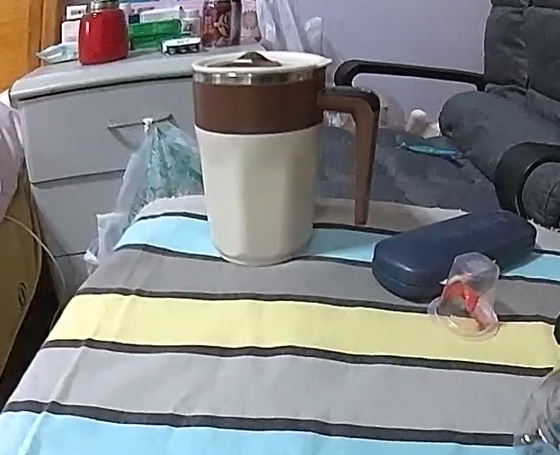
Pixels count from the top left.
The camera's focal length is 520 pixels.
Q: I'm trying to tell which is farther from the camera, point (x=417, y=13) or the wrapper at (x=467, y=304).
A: Point (x=417, y=13), by depth.
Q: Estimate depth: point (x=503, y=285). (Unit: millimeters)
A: 333mm or so.
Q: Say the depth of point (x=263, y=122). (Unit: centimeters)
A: About 30.7cm.
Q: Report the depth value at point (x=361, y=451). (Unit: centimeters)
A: Somewhere near 20.8cm.
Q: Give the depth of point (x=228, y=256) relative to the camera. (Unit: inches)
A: Maybe 14.1in.
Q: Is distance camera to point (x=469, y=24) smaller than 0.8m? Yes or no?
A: no
